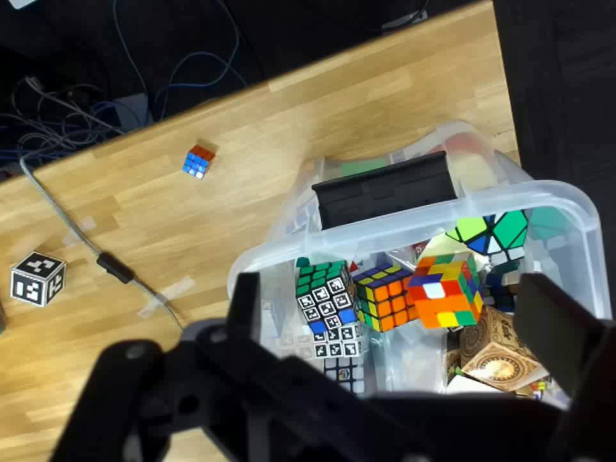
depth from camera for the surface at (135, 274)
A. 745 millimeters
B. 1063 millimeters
A
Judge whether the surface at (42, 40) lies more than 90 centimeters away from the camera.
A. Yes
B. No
A
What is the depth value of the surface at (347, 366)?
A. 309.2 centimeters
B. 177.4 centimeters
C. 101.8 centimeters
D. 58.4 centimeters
D
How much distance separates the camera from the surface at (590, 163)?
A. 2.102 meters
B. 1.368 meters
B
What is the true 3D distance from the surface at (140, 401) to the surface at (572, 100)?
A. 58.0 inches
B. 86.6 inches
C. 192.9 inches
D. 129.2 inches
A
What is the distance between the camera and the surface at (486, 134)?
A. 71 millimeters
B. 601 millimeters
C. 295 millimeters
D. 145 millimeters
B
